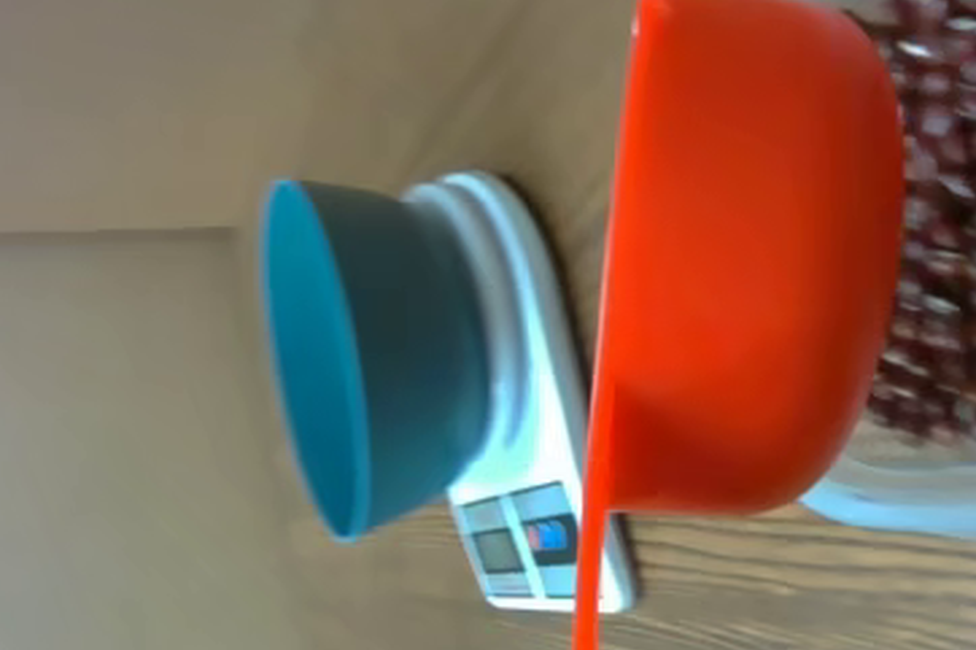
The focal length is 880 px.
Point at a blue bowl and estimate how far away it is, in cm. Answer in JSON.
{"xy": [365, 276], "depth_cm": 33.9}
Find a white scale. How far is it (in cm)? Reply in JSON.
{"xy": [516, 494], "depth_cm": 42.7}
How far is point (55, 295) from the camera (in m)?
1.029
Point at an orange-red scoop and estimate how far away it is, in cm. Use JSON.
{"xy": [756, 209], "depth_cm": 9.0}
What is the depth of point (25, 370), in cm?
100.7
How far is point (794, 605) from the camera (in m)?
0.299
